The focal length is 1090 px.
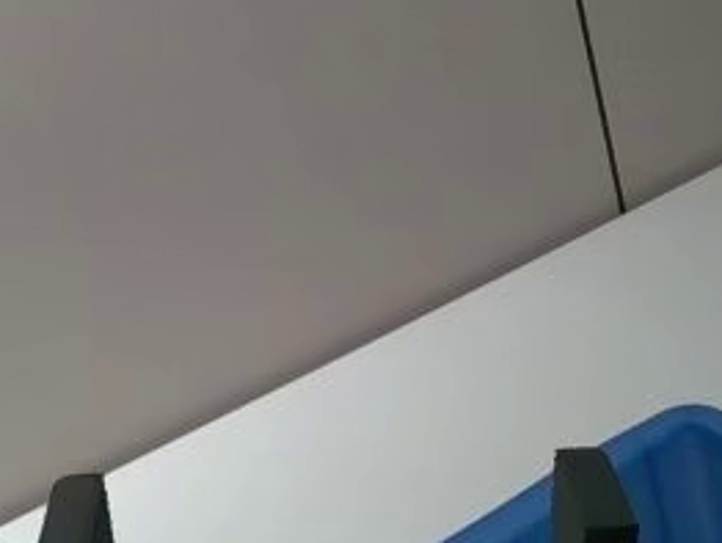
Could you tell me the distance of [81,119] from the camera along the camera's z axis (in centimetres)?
52.0

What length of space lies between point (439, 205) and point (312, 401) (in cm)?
13.7

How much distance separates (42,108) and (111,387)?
15.2cm

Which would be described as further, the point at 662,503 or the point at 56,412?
the point at 56,412

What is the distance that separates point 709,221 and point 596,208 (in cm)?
6.8

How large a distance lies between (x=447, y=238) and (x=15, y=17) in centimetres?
27.8

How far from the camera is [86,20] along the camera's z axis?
0.51m

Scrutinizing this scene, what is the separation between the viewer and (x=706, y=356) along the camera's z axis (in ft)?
1.77

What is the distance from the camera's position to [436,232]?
0.64 metres

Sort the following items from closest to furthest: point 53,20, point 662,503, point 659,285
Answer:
point 662,503 → point 53,20 → point 659,285

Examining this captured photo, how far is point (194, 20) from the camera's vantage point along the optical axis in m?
0.53

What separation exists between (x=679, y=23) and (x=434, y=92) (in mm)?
175

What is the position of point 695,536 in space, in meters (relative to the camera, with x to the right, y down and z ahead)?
(0.115, 0.090, 0.401)

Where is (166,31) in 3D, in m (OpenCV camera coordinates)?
(-0.097, -0.119, 0.527)

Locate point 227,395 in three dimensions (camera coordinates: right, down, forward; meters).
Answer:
(-0.074, 0.067, 0.603)

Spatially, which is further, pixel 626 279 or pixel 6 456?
pixel 626 279

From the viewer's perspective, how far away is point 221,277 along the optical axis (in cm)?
58.1

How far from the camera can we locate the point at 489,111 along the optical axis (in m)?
0.63

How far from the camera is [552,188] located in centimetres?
66.6

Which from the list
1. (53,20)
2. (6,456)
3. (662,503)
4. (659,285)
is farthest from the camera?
(659,285)

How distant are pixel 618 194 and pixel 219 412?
11.11 inches

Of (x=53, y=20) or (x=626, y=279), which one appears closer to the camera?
(x=53, y=20)

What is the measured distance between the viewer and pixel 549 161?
2.163 feet
